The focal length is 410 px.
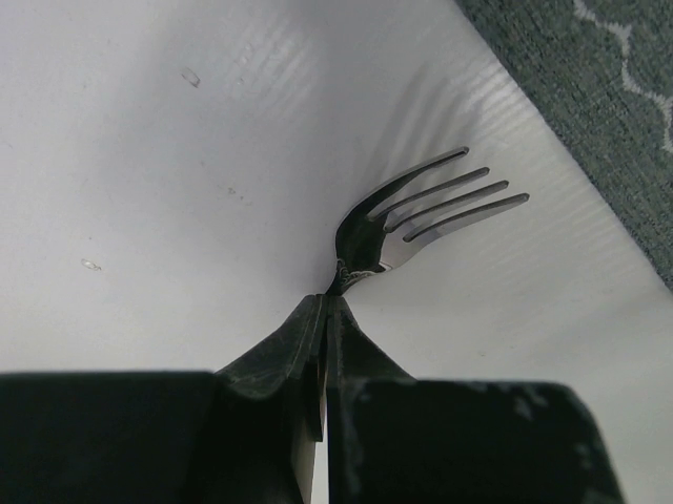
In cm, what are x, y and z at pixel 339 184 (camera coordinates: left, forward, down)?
(0.1, 12.4, -2.1)

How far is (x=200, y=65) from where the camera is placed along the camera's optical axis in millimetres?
105

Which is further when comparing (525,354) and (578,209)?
(525,354)

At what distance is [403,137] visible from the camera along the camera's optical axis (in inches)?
4.41

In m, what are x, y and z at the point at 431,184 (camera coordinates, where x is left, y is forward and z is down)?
(-0.026, 0.120, -0.021)

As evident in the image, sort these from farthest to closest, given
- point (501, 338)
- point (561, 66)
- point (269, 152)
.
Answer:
point (501, 338)
point (269, 152)
point (561, 66)

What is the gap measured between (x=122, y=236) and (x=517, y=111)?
0.441 feet

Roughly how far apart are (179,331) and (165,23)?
0.12 metres

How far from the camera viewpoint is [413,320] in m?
0.16

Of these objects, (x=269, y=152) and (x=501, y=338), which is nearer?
(x=269, y=152)

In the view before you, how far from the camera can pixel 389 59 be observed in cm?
10.0

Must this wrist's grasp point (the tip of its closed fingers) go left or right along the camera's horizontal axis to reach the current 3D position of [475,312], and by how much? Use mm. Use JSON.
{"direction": "right", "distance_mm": 54}

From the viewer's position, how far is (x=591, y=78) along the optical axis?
0.10 m

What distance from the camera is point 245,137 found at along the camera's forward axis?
11.7 centimetres

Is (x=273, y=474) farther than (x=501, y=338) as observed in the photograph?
No

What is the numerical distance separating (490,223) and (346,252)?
0.154 ft

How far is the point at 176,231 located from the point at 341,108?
74 mm

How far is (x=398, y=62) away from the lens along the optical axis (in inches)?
3.93

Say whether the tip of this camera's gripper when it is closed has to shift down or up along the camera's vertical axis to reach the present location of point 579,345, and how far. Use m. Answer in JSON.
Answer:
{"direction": "down", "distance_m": 0.019}

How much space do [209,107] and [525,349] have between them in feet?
0.47

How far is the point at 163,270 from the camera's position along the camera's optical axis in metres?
0.16

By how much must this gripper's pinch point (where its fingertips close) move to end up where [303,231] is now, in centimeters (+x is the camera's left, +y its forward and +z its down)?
(0.8, -1.3, -2.4)

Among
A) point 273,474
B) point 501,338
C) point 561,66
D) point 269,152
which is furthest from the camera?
point 501,338

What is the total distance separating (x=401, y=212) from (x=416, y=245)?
0.01 meters

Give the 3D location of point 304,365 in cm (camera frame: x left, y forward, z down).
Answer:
(0.7, 8.3, 2.2)

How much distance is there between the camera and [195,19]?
9.9 centimetres

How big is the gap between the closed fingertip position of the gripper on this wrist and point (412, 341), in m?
0.04
